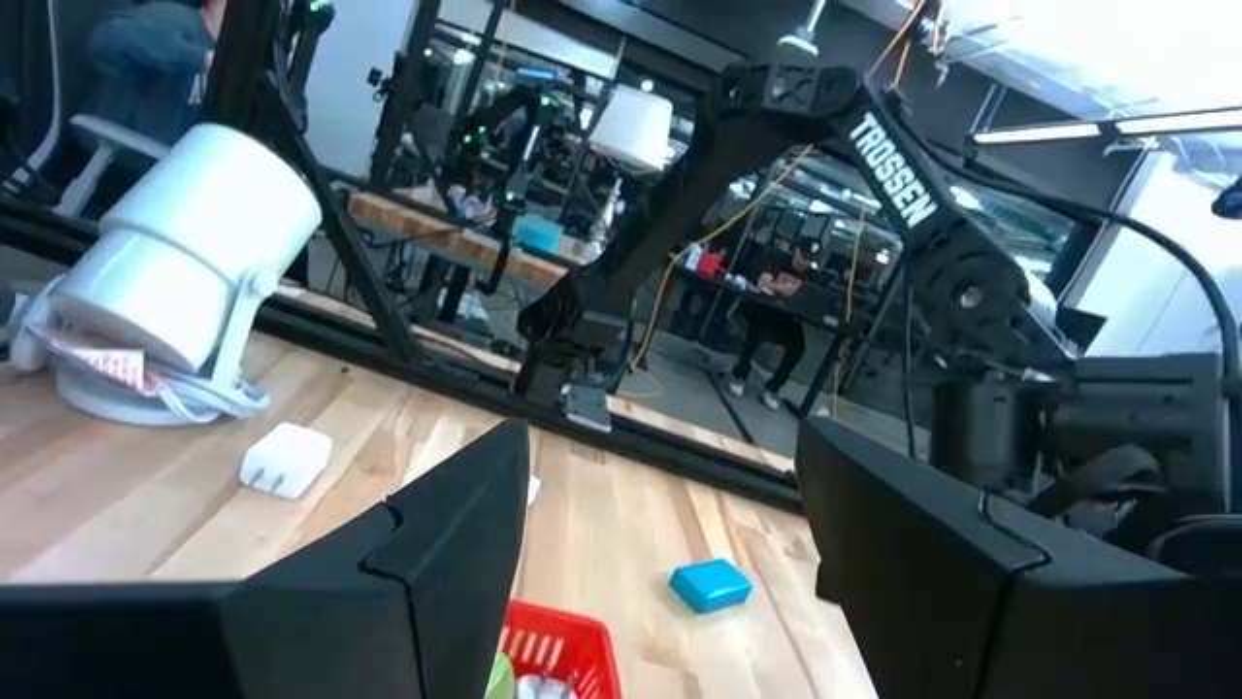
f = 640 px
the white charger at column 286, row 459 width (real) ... 1.8 inches.
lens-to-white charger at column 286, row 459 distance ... 15.9 inches.
